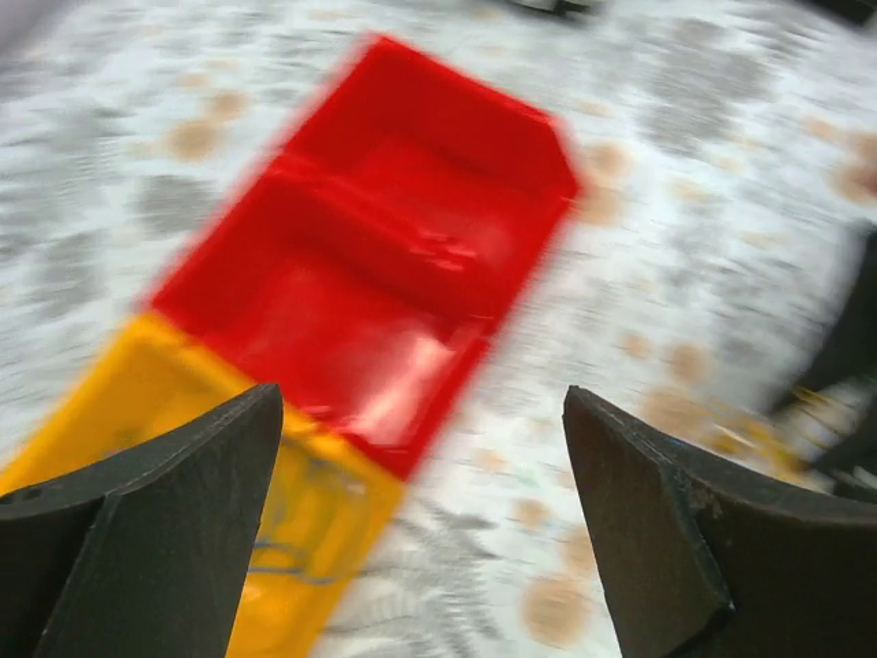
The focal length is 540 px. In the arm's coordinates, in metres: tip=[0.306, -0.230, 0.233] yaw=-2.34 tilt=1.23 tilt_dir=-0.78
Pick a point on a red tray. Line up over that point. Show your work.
Red tray: pixel (358, 281)
Where the gripper would land: (416, 467)
Offset right in the image ≈ -0.044 m
Offset up in the image ≈ 0.133 m
Image right, in the arm's axes = (cos(yaw), sin(yaw)) = (cos(-2.34), sin(-2.34)) = (-0.696, -0.718)
Image up, in the arm's axes = (-sin(yaw), cos(yaw)) = (0.718, -0.696)
Move = offset right × image right + offset up × image up = -0.044 × (-0.696, -0.718) + 0.133 × (0.718, -0.696) = (0.126, -0.061) m
New position = tip + move = (0.306, -0.230) + (0.126, -0.061) = (0.432, -0.291) m
Length of the move = √(0.126² + (-0.061)²) = 0.140 m
Lined up before the move (within 0.02 m)? 0.140 ≥ 0.02, so no
